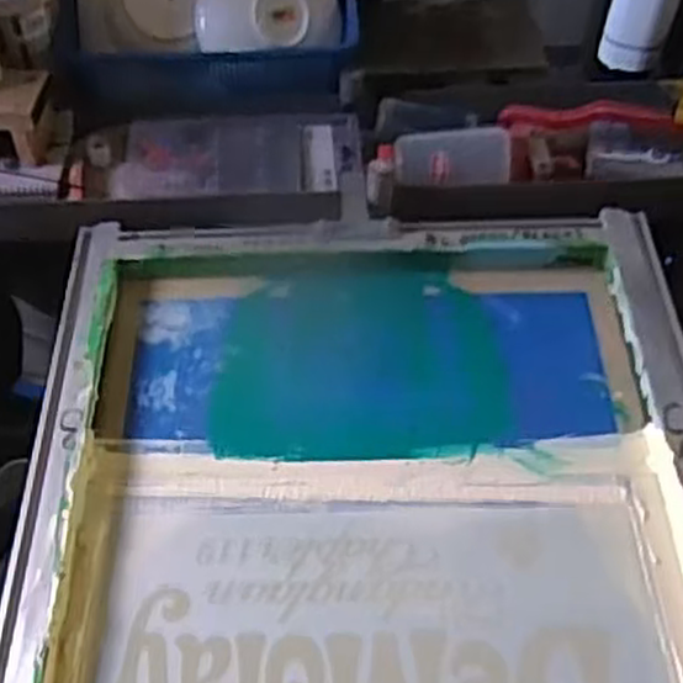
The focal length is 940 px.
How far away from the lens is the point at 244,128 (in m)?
1.037

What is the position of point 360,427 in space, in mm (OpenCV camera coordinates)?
(16, 75, 807)

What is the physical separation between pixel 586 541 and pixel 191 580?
0.298 m

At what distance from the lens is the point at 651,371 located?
806mm

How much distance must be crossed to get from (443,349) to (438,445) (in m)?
0.117

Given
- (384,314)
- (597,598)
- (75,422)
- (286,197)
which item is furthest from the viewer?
(286,197)

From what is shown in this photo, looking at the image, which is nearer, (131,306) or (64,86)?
(131,306)

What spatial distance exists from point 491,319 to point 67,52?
58.6 centimetres

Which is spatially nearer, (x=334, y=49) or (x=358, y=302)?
(x=358, y=302)

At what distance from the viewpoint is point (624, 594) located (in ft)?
2.224

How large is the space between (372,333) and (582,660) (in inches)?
14.05

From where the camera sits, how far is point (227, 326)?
88.4 centimetres

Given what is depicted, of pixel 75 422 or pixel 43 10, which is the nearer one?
pixel 75 422

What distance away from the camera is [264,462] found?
30.30 inches

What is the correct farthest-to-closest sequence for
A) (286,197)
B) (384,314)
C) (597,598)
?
(286,197) → (384,314) → (597,598)

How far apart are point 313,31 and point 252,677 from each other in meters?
0.714

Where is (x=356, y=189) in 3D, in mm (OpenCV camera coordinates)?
(13, -145, 985)

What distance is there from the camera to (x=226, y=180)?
1.003 metres

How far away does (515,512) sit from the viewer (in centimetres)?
72.3

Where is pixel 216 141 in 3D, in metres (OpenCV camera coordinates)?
(-0.133, -0.203, 1.030)

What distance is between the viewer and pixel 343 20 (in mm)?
1096

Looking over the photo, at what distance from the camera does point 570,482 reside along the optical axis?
755mm

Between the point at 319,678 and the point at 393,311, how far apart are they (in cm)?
38.0
